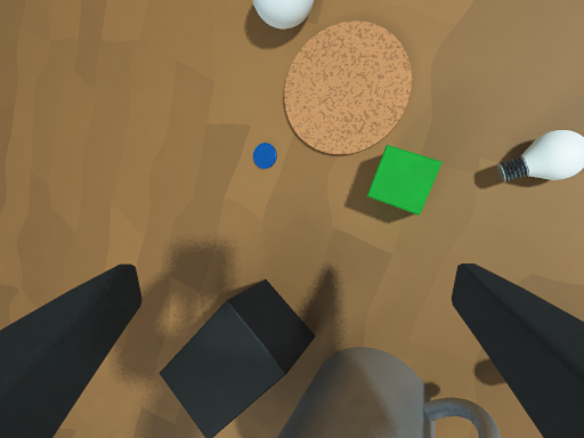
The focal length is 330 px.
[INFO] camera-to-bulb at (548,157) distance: 17.3 centimetres
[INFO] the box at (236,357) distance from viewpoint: 21.6 centimetres
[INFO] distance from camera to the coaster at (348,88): 22.9 centimetres
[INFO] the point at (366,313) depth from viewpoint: 24.0 centimetres
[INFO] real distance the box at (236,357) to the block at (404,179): 15.4 centimetres
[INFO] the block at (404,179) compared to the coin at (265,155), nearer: the block
